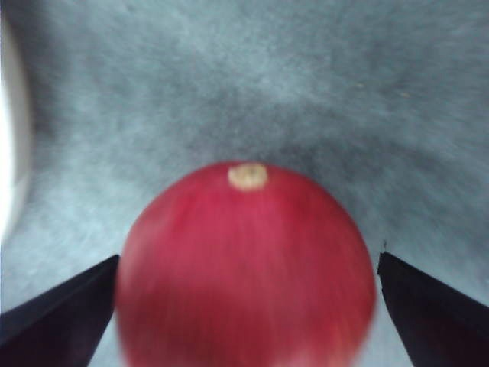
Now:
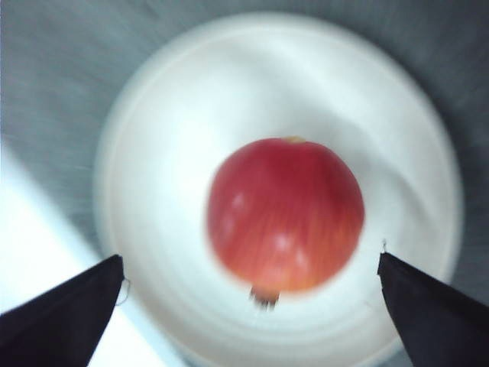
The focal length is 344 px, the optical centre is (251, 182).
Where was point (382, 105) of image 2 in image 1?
out of view
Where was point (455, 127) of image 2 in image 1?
out of view
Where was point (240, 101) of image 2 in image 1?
out of view
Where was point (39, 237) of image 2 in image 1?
out of view
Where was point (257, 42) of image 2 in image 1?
out of view
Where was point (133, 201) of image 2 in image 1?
out of view
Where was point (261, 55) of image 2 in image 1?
out of view
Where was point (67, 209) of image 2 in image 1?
out of view
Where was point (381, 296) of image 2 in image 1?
on the gripper
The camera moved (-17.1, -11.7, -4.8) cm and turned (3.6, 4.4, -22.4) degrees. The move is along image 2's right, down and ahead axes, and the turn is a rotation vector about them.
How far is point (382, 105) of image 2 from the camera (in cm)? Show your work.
In image 1: out of view, so can't triangulate
Depth ≈ 17.2 cm
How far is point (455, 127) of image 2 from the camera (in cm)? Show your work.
In image 1: out of view, so can't triangulate
Depth ≈ 17.8 cm
